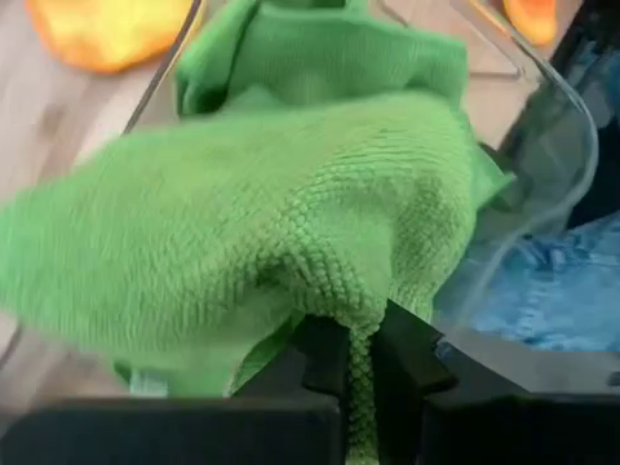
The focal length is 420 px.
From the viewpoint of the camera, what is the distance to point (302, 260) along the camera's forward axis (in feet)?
0.273

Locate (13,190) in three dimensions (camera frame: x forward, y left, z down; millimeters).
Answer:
(214, 153, -22)

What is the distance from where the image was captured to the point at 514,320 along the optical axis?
586mm

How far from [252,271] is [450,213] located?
46mm

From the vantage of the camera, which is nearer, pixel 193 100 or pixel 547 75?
pixel 193 100

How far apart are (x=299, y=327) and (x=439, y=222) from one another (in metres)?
0.041

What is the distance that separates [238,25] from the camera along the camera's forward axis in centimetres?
19.2

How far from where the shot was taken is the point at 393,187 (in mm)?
94

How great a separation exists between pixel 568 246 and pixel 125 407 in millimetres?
680

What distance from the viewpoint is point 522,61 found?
28.2cm

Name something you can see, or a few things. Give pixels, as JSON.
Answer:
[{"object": "green towel", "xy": [242, 233]}]

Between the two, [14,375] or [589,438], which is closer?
[589,438]

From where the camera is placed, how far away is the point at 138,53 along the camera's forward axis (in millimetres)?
215

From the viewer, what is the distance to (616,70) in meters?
0.616

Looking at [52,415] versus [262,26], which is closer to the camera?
[52,415]

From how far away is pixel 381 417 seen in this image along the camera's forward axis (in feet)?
0.247

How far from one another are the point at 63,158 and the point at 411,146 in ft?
0.641

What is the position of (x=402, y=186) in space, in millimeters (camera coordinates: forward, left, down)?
(94, -21, -10)
